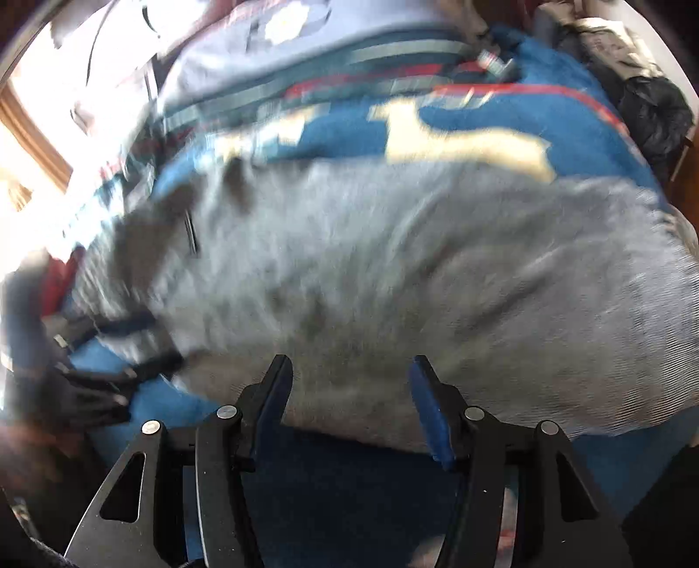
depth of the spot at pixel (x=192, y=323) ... 18 centimeters.
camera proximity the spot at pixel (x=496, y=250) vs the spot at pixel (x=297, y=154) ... The spot at pixel (x=496, y=250).
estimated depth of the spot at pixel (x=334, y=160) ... 24 centimeters.
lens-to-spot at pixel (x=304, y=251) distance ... 19 centimeters.
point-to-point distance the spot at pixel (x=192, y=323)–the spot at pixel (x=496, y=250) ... 22 centimeters.
